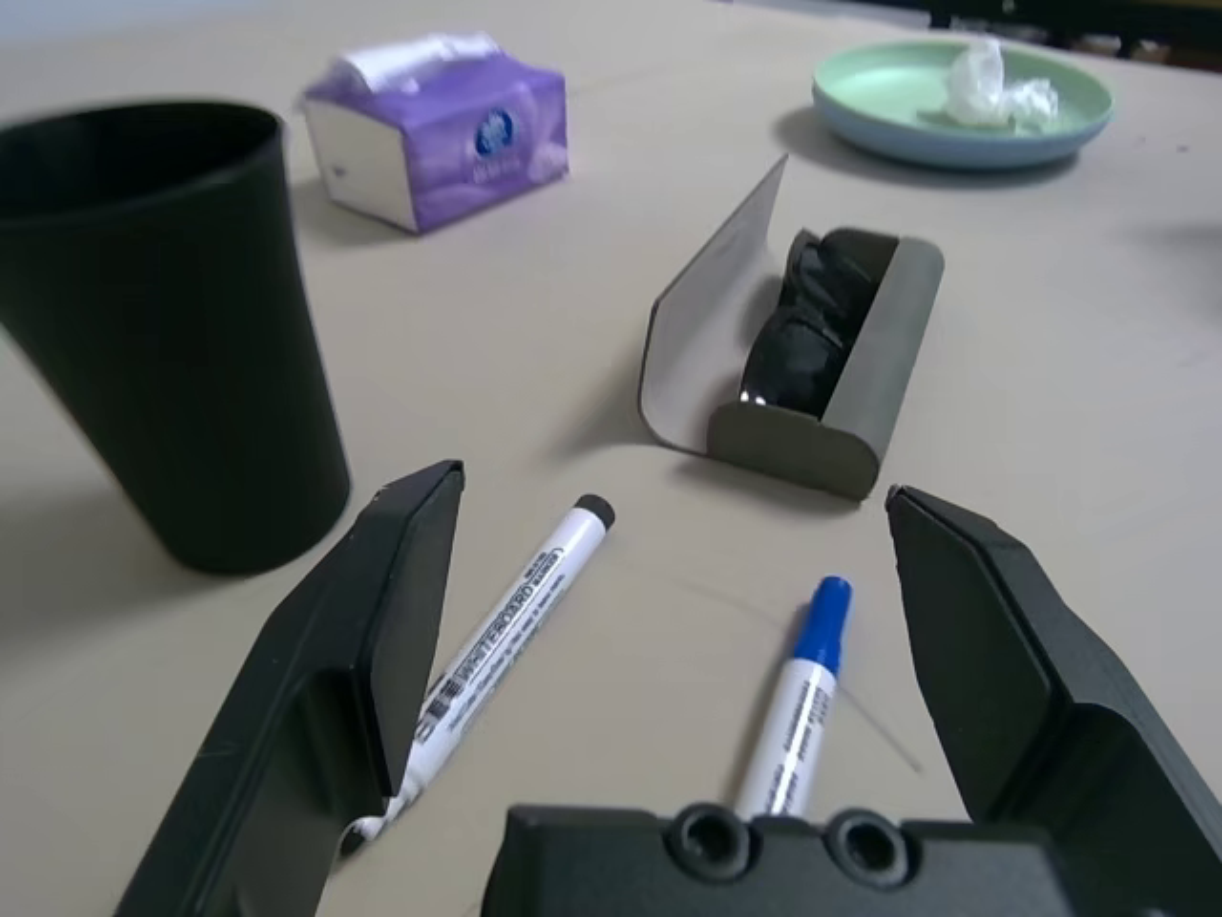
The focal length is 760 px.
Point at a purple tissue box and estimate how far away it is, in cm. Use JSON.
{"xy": [417, 161], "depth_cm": 38.7}
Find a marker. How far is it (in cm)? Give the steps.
Location: (778, 782)
Opposite edges: (775, 692), (828, 710)
Size in pixels = √((828 - 775)² + (710 - 692)²) = 56 px
True size ≈ 1.3 cm
Depth = focal length × true size / size in pixels = 760 × 1.3 / 56 = 17.6 cm
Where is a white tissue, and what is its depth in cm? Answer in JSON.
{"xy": [982, 100], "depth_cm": 49.0}
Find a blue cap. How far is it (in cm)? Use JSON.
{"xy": [816, 644], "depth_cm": 19.9}
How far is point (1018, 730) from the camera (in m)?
0.08
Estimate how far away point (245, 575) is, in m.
0.23
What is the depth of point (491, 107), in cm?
40.9
